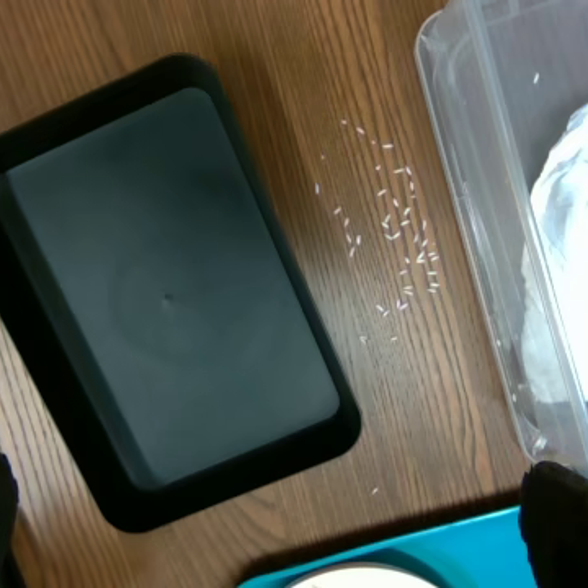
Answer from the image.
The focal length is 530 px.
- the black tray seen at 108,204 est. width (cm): 19.2
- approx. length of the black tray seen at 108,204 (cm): 28.5
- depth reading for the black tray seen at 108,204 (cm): 36.4
